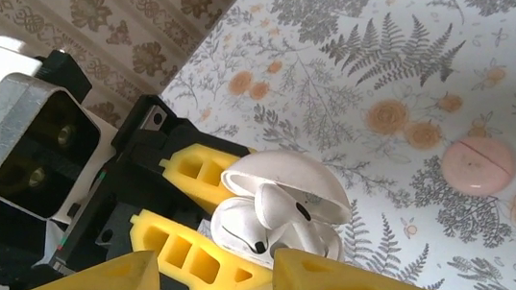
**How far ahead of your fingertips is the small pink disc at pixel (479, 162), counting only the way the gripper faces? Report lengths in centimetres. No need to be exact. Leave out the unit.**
18

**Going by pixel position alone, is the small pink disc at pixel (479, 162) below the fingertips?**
no

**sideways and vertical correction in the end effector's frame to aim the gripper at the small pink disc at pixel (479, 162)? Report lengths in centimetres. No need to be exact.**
21 right / 8 down

